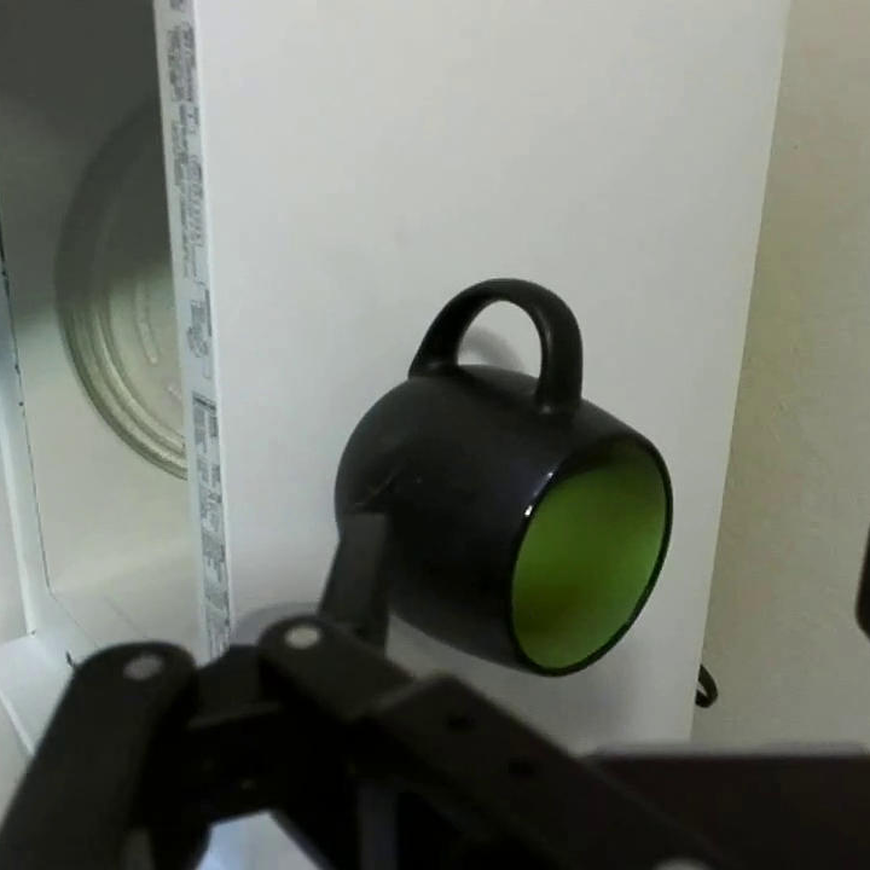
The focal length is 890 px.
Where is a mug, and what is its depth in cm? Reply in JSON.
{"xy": [518, 487], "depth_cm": 28.6}
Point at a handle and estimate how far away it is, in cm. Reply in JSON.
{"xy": [556, 394], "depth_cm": 31.0}
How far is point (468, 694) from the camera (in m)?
0.093
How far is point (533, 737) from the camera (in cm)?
8.7
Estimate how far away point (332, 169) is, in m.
0.326
